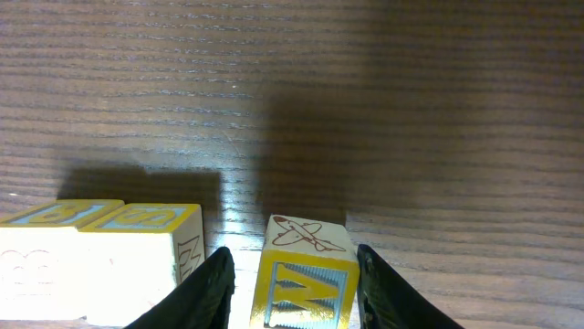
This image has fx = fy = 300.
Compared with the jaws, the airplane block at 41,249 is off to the left.
